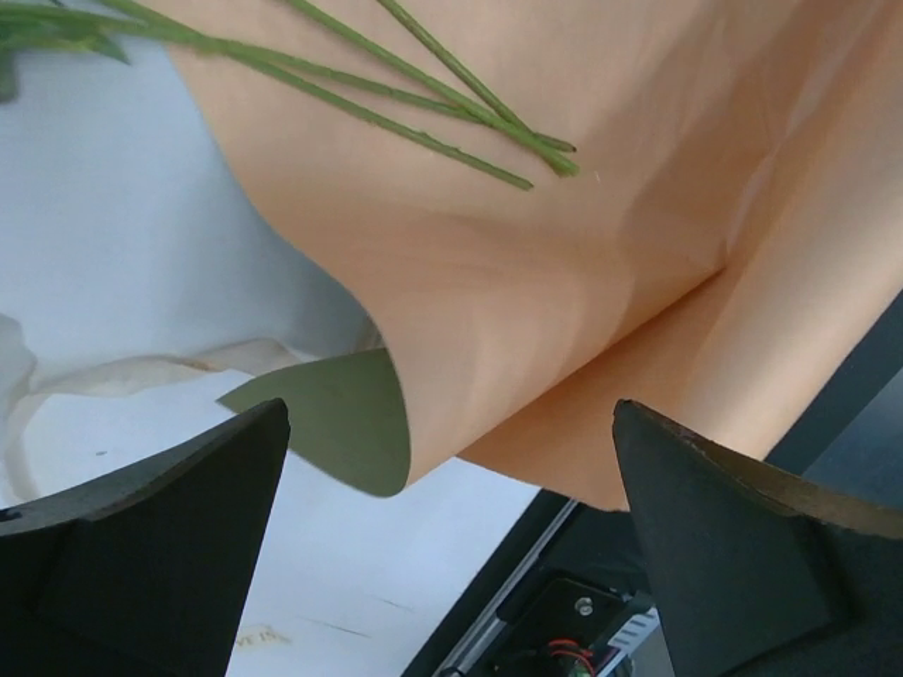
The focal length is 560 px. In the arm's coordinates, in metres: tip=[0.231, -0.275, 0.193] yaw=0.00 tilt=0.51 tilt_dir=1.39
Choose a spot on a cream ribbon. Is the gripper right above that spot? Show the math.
Cream ribbon: at (157, 378)
Spot straight below the gripper: (432, 323)
Error right in the image ≈ -0.157 m
Error up in the image ≈ -0.068 m
Image right, in the arm's axes = (cos(yaw), sin(yaw)) = (cos(0.00), sin(0.00)) = (1.000, 0.000)
Image up, in the arm's axes = (-sin(yaw), cos(yaw)) = (0.000, 1.000)
Move = error right × image right + error up × image up = -0.157 × (1.000, 0.000) + (-0.068) × (0.000, 1.000) = (-0.157, -0.068) m
Target = tip + move = (0.231, -0.275) + (-0.157, -0.068) = (0.074, -0.343) m
Length of the move = √((-0.157)² + (-0.068)²) = 0.171 m
Lined up (within 0.02 m)? 0.171 ≥ 0.02, so no
